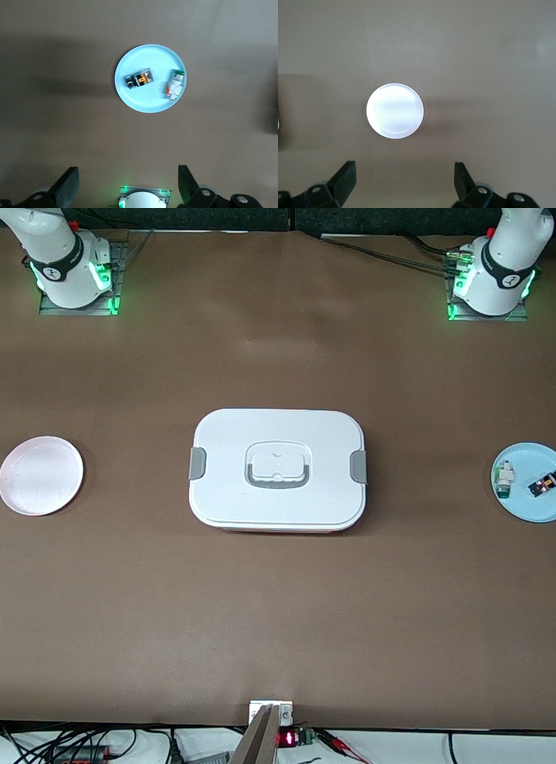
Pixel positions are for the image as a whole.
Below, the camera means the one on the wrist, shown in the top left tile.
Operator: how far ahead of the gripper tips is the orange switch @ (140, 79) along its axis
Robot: 265 mm
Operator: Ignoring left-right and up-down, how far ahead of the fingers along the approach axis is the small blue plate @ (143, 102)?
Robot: 322 mm
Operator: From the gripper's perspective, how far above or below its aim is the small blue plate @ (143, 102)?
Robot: Up by 45 mm
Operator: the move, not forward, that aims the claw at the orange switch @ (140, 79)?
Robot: Right by 11 mm and up by 104 mm
